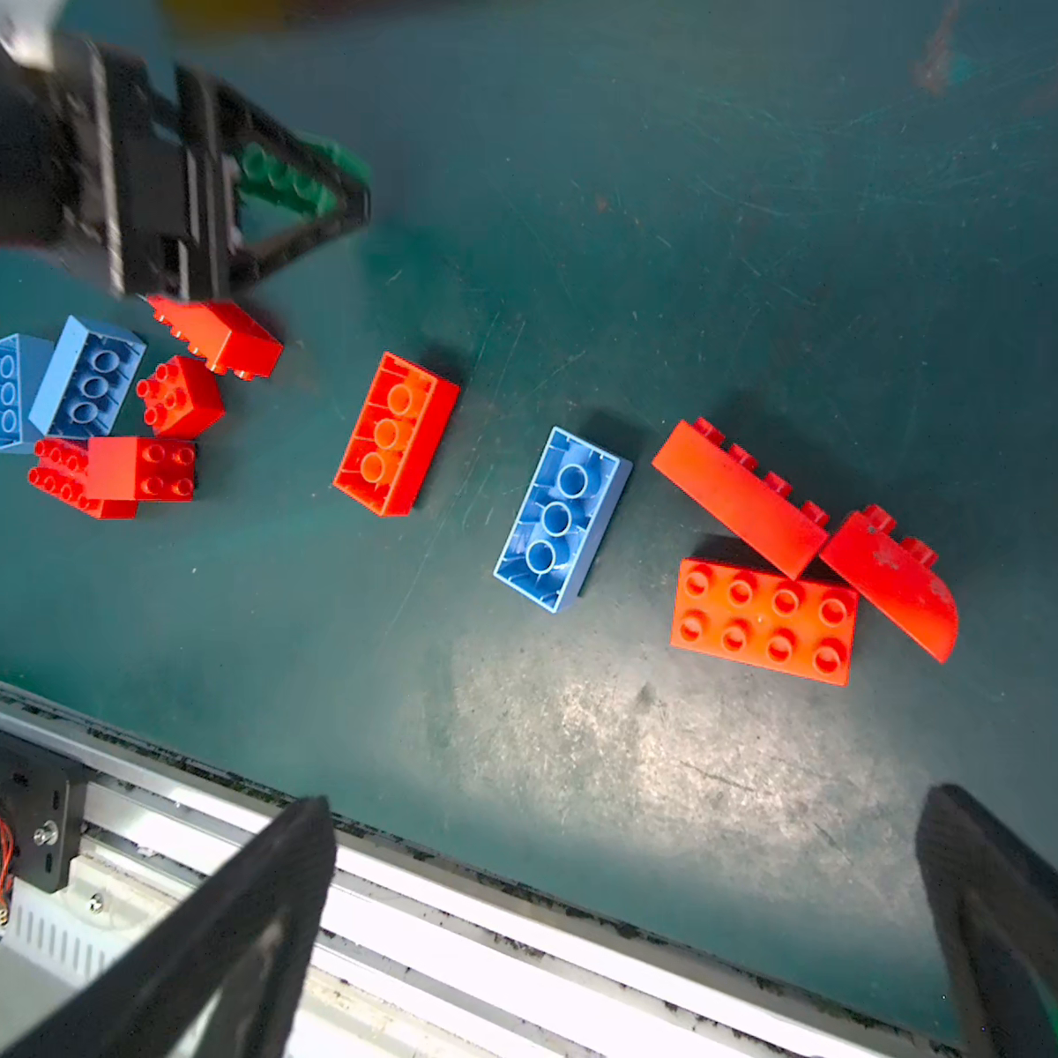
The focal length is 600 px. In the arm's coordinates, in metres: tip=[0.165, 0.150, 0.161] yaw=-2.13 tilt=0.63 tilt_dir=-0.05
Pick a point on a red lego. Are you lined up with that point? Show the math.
Red lego: pixel (709, 472)
Spot straight below the gripper: (713, 665)
Offset right in the image ≈ 0.000 m
Offset up in the image ≈ 0.066 m
Image right, in the arm's axes = (cos(yaw), sin(yaw)) = (cos(-2.13), sin(-2.13)) = (-0.531, -0.848)
Image up, in the arm's axes = (-sin(yaw), cos(yaw)) = (0.848, -0.531)
Move = offset right · image right + offset up · image up = 0.000 · (-0.531, -0.848) + 0.066 · (0.848, -0.531) = (0.056, -0.035) m
Goal = tip + move = (0.165, 0.150) + (0.056, -0.035) = (0.221, 0.115) m
Distance to move = √(0.056² + (-0.035)²) = 0.066 m
Lined up (within 0.02 m)? 0.066 ≥ 0.02, so no
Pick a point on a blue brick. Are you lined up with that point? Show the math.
Blue brick: pixel (550, 548)
Spot straight below the gripper: (713, 665)
Offset right in the image ≈ -0.070 m
Offset up in the image ≈ 0.040 m
Image right, in the arm's axes = (cos(yaw), sin(yaw)) = (cos(-2.13), sin(-2.13)) = (-0.531, -0.848)
Image up, in the arm's axes = (-sin(yaw), cos(yaw)) = (0.848, -0.531)
Move = offset right · image right + offset up · image up = -0.070 · (-0.531, -0.848) + 0.040 · (0.848, -0.531) = (0.071, 0.038) m
Goal = tip + move = (0.165, 0.150) + (0.071, 0.038) = (0.236, 0.188) m
Distance to move = √(0.071² + 0.038²) = 0.081 m
Lined up (within 0.02 m)? 0.081 ≥ 0.02, so no
